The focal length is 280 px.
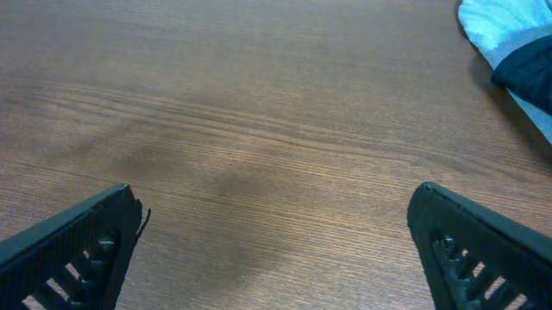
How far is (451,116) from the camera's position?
0.296 metres

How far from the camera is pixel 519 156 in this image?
26.8 cm

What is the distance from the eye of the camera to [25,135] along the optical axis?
0.905ft

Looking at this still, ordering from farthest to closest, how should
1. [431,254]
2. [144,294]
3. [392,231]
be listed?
[392,231] > [144,294] > [431,254]

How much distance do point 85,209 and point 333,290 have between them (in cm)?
17.7

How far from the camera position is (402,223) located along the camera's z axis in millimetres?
229

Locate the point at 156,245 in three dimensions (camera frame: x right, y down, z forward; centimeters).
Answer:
(-9.1, 7.2, 21.7)

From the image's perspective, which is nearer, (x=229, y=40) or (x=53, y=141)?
(x=53, y=141)

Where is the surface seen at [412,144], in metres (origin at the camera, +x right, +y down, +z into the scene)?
(0.137, -0.010, 0.275)

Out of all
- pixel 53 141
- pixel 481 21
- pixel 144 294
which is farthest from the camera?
pixel 481 21

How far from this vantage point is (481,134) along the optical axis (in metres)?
0.283

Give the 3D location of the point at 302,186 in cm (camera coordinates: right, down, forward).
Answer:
(2.5, 2.9, 24.8)

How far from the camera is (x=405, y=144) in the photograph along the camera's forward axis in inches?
10.82

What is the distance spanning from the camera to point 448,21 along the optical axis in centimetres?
40.2

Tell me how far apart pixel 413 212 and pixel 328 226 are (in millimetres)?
135

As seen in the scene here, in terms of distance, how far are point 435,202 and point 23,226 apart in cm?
29.1

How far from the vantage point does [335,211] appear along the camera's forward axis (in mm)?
235

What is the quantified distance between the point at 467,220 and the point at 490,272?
0.013 m

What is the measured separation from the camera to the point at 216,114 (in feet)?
0.965

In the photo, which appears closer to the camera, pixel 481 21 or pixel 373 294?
pixel 373 294

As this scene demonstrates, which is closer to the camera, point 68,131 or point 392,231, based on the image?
point 392,231

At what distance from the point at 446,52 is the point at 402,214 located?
249 mm

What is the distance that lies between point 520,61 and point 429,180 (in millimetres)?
180
